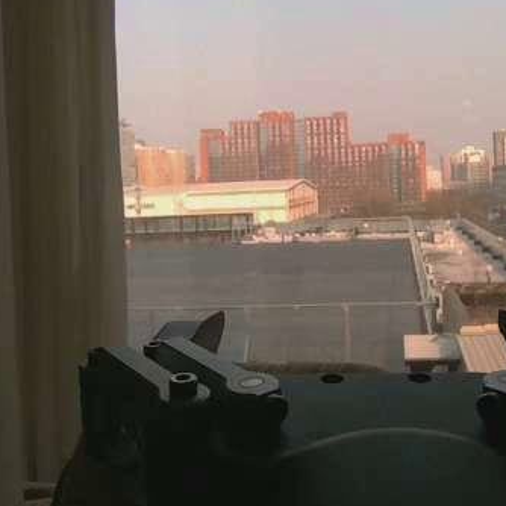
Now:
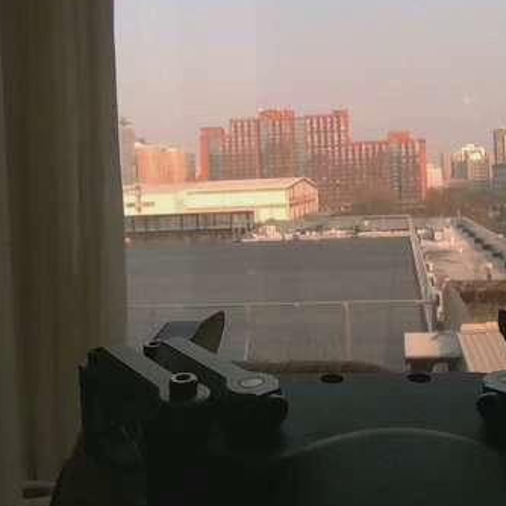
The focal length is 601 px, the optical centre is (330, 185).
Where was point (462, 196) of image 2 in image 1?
[462, 198]
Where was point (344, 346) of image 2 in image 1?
[344, 347]
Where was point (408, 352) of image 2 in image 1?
[407, 354]
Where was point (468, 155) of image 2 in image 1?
[468, 157]
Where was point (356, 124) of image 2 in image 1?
[356, 126]
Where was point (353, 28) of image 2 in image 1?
[353, 29]
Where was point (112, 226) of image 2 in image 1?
[112, 227]
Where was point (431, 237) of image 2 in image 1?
[430, 239]
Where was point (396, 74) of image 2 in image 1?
[395, 76]
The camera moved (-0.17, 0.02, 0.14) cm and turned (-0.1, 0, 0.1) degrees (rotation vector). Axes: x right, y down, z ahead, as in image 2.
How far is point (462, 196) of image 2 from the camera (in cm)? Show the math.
In image 1: (462, 198)
Lens distortion: small
Without the rotation = (462, 198) rotated by (0.1, 0, -0.1) degrees = (462, 197)
Shift in y = 197 − 196 = 1 px, too small to triangulate
Depth ≈ 137.5 cm
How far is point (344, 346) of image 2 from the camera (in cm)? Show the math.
In image 1: (344, 347)
Lens distortion: small
Without the rotation = (344, 347) rotated by (0.1, 0, -0.1) degrees = (344, 346)
Shift in x = 344 − 344 = 0 px, too small to triangulate
Depth ≈ 141.7 cm
